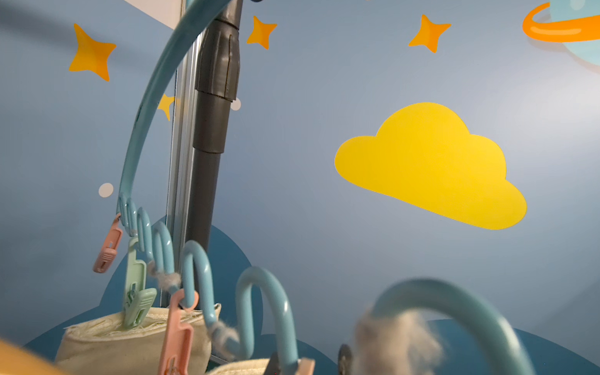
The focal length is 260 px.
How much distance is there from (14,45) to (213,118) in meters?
0.262

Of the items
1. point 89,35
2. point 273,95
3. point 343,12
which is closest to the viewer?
point 89,35

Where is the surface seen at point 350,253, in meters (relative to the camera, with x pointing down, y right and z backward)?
(0.130, 0.105, -0.523)

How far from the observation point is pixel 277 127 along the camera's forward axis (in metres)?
0.518

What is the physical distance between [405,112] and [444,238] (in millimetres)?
226

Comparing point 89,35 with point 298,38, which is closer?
point 89,35

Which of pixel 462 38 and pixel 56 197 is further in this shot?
pixel 462 38

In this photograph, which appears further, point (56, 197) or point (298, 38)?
point (298, 38)

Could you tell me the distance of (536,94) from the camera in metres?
0.397

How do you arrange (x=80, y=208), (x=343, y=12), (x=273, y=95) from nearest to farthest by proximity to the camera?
(x=80, y=208) < (x=343, y=12) < (x=273, y=95)

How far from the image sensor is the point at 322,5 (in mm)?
459

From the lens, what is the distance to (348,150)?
1.602 feet

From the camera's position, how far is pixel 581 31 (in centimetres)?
37.4

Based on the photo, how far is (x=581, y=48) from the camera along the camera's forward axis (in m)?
0.376

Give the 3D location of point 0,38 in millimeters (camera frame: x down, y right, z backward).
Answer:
(-142, -304, -286)

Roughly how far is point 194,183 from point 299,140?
30.5 cm

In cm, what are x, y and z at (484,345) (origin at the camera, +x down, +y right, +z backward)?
(4.7, 5.9, -7.7)

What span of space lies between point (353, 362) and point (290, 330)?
0.079 ft

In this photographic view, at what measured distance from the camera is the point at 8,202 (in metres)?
0.323

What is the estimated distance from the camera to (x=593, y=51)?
37.3 cm

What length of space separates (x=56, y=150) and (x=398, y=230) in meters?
0.544

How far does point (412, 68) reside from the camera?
17.21 inches

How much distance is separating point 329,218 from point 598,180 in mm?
433
